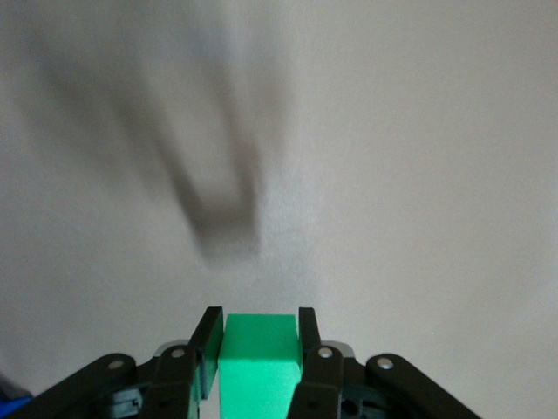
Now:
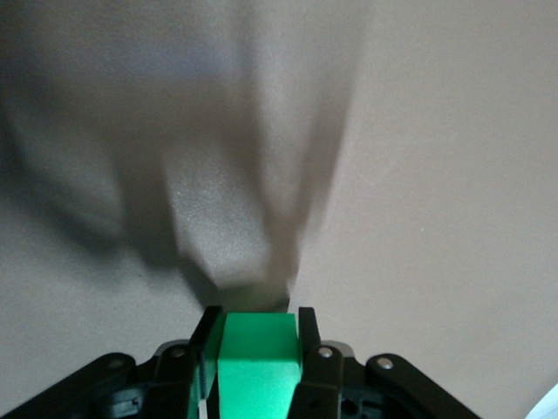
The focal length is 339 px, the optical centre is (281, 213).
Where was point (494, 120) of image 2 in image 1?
[380, 204]
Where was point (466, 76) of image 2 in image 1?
[345, 188]
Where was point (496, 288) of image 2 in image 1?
[454, 308]
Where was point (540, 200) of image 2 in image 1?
[451, 241]
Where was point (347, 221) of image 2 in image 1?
[304, 280]
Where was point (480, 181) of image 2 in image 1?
[391, 239]
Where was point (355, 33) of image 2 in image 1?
[267, 188]
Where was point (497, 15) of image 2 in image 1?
[348, 157]
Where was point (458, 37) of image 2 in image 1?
[329, 173]
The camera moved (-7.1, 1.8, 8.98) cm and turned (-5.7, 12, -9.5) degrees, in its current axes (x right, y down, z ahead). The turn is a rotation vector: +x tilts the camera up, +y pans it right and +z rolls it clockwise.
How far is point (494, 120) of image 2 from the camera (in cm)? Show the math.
Same point in image 1: (380, 204)
Lens distortion: small
Without the rotation = (380, 204) rotated by (5.7, -12, 9.5) degrees = (310, 181)
Shift in x = 310 - 494 = -184 px
Pixels from centre = 310 - 281 = 29 px
Depth = (focal length * move right - pixels from centre * move ahead) / shift = (339 * (-7.1) - 29 * 8.98) / (-184) = (-2406.9 - 260.42) / (-184) = -2667.32 / (-184) = 14.5 cm
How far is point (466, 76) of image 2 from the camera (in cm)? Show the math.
Same point in image 1: (345, 188)
Lens distortion: small
Without the rotation = (345, 188) rotated by (5.7, -12, 9.5) degrees = (280, 160)
Shift in x = 280 - 466 = -186 px
Pixels from centre = 280 - 281 = -1 px
Depth = (focal length * move right - pixels from centre * move ahead) / shift = (339 * (-7.1) - (-1) * 8.98) / (-186) = (-2406.9 - (-8.98)) / (-186) = -2397.92 / (-186) = 12.9 cm
